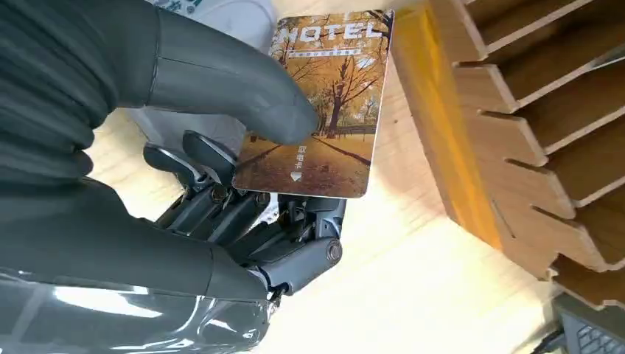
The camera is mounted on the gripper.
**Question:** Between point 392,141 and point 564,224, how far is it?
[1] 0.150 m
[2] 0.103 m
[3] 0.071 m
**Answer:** [1]

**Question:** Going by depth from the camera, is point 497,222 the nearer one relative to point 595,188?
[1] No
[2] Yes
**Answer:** [1]

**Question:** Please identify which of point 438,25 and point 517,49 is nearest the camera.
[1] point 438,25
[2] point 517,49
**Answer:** [1]

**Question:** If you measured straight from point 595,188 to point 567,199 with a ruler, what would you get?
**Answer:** 0.012 m.

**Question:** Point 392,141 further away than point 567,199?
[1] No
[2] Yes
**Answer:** [2]

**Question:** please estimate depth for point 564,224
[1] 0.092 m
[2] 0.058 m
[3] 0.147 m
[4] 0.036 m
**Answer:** [3]

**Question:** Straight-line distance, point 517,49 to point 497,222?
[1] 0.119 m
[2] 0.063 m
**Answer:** [1]

